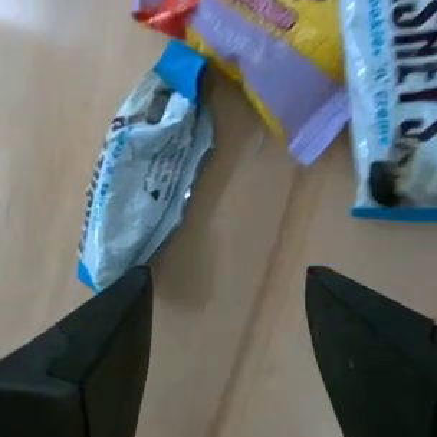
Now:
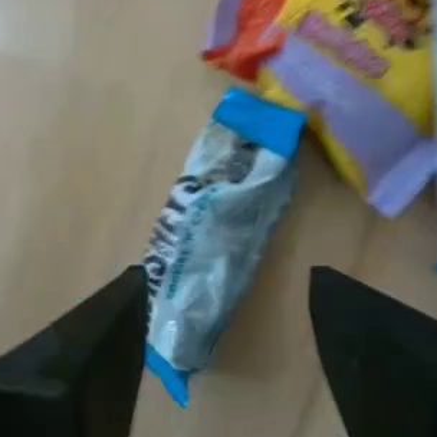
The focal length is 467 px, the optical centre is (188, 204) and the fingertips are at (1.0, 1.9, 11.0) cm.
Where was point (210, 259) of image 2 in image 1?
[128, 190]
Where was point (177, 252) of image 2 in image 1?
[100, 184]
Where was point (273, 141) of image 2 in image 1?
[185, 87]
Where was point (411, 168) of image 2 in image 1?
[327, 117]
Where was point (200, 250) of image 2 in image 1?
[119, 182]
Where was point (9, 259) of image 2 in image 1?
out of view
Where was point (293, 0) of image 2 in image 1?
out of view
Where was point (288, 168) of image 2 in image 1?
[197, 111]
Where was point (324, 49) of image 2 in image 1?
[236, 5]
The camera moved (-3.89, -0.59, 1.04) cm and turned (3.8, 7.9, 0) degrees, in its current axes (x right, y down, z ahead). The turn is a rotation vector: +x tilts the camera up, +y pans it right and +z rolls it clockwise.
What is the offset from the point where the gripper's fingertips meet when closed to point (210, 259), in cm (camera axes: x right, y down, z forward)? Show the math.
Match in image 1: (128, 190)
Lens distortion: small
Corrected for the turn = (128, 190) rotated by (-3.8, -7.9, 0) degrees = (61, 221)
Disparity in x = 61 - 210 = -149 px
Pixels from centre = 61 - 188 = -127 px
Depth = (focal length * move right - pixels from centre * move ahead) / disparity = (467 * (-3.89) - (-127) * 1.04) / (-149) = (-1816.63 - (-132.08)) / (-149) = -1684.55 / (-149) = 11.3 cm
Right of the camera = (x - centre x) * depth / focal length = (210 - 188) * 11.3 / 467 = 0.5 cm
Down from the camera = (y - centre y) * depth / focal length = (259 - 204) * 11.3 / 467 = 1.3 cm
From the fingertips = (right, down, depth) - fingertips = (0.5, 1.3, 11.3) - (1.0, 1.9, 11.0) = (-0.5, -0.6, 0.3) cm
Would the fingertips close on that exact spot? maybe
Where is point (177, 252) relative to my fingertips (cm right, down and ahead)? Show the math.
Match in image 1: (100, 184)
Lens distortion: small
Corrected for the turn = (100, 184) rotated by (-3.8, -7.9, 0) degrees = (31, 215)
Disparity in x = 31 - 177 = -146 px
Pixels from centre = 31 - 188 = -157 px
Depth = (focal length * move right - pixels from centre * move ahead) / disparity = (467 * (-3.89) - (-157) * 1.04) / (-146) = (-1816.63 - (-163.28)) / (-146) = -1653.35 / (-146) = 11.3 cm
Right of the camera = (x - centre x) * depth / focal length = (177 - 188) * 11.3 / 467 = -0.3 cm
Down from the camera = (y - centre y) * depth / focal length = (252 - 204) * 11.3 / 467 = 1.2 cm
From the fingertips = (right, down, depth) - fingertips = (-0.3, 1.2, 11.3) - (1.0, 1.9, 11.0) = (-1.3, -0.7, 0.3) cm
Would the fingertips close on that exact spot? maybe
